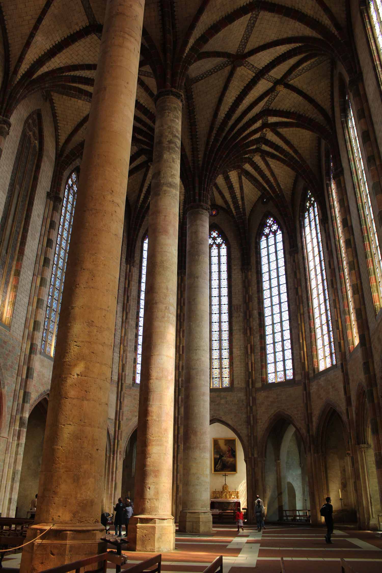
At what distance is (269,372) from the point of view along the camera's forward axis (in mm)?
24891

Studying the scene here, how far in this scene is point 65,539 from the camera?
546 centimetres

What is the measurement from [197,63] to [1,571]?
1780cm

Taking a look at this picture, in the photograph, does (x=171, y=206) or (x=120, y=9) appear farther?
(x=171, y=206)

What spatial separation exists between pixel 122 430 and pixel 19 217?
11449 millimetres

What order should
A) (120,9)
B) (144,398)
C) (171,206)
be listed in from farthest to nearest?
(171,206), (144,398), (120,9)

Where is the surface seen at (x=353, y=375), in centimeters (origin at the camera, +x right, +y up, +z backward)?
(618, -338, -1850)

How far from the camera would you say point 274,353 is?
82.1 ft

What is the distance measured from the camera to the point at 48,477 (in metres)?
5.75

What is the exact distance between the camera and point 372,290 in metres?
15.5

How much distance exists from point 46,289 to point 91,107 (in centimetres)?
1239

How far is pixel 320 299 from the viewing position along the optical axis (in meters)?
22.8

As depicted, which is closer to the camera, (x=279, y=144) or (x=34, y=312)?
(x=34, y=312)

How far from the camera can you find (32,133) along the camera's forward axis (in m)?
19.6

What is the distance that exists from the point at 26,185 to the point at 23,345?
20.6 ft

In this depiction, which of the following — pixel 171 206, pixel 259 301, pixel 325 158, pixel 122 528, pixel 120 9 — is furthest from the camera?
pixel 259 301

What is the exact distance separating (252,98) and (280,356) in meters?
12.4

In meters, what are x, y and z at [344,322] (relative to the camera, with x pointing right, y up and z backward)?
(6.20, -1.45, -19.61)

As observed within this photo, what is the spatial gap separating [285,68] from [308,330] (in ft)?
38.4

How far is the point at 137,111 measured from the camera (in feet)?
68.7

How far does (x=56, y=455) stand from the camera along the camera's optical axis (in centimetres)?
582

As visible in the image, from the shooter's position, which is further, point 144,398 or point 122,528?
point 122,528

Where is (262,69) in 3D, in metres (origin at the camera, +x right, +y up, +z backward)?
(2.87, 8.76, -19.62)
